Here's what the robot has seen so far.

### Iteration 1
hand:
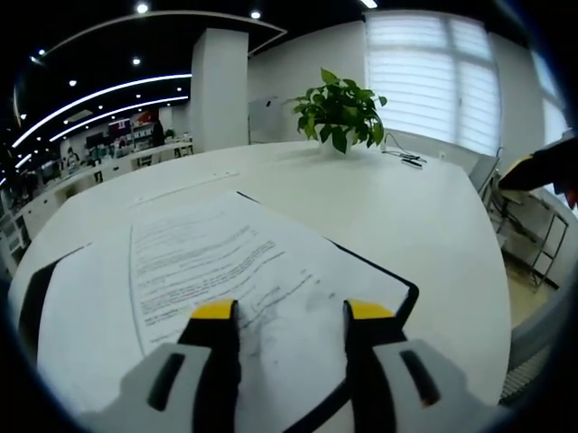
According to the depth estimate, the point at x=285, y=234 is 0.2 metres from the camera.
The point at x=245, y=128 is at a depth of 2.7 metres.

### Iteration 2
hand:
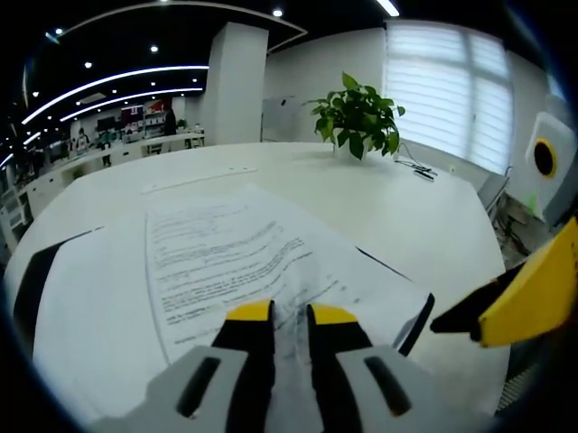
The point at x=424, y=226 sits 0.3 metres from the camera.
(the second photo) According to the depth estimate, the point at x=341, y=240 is 0.2 metres from the camera.

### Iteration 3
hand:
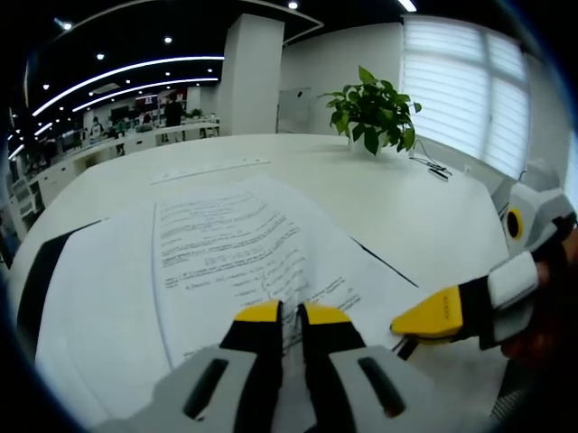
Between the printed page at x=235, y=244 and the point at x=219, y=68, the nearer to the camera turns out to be the printed page at x=235, y=244.
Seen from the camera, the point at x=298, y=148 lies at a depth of 0.6 metres.
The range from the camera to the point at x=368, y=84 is 0.5 metres.
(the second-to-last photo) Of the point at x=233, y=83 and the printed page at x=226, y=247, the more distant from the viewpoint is the point at x=233, y=83.
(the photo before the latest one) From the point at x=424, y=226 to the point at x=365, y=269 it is 0.2 metres.
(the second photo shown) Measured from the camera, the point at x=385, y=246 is 0.2 metres away.
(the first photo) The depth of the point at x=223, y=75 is 2.0 metres.
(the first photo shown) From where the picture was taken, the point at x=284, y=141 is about 3.0 metres away.
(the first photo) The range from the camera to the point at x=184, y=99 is 5.1 metres.
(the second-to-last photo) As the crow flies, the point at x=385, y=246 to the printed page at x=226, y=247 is 0.2 metres.
